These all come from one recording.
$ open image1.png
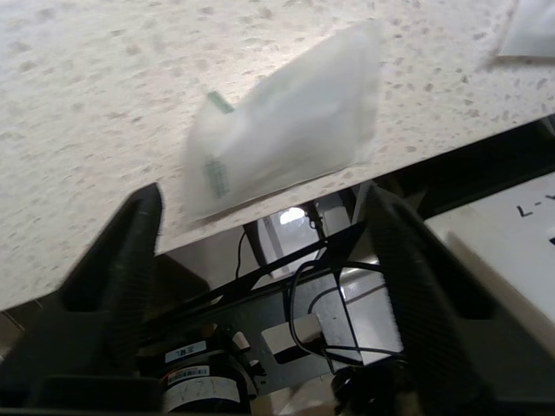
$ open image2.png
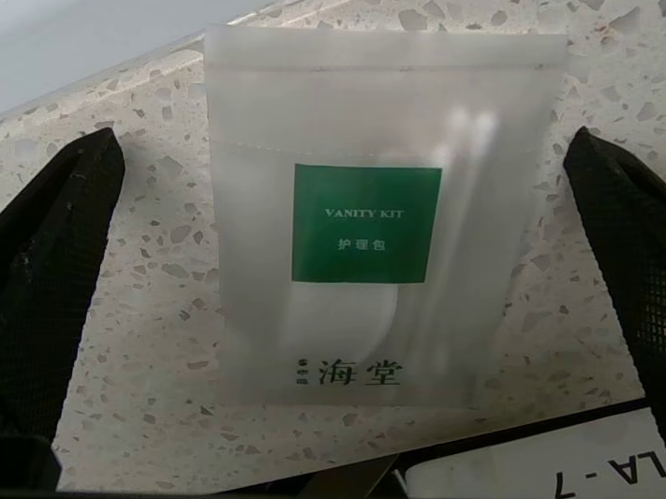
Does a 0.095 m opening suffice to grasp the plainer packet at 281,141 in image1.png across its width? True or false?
True.
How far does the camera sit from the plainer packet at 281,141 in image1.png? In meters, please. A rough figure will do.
That's 0.17 m.
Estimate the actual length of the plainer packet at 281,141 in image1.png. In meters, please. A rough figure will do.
I make the plainer packet at 281,141 in image1.png about 0.10 m.
